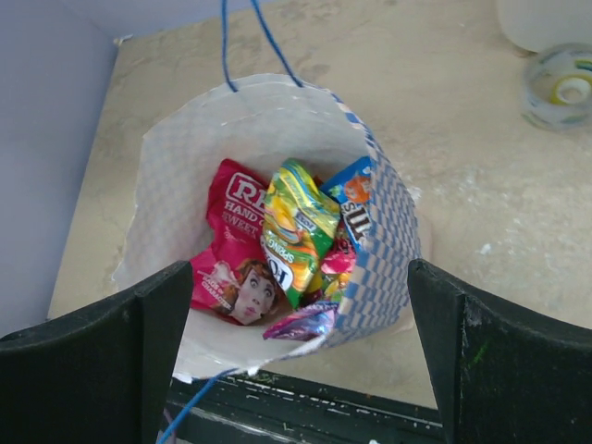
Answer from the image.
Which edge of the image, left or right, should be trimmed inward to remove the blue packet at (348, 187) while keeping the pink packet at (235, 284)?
Right.
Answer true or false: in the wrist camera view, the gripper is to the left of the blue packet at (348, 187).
True.
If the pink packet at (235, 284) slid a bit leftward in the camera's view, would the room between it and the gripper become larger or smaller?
Larger.
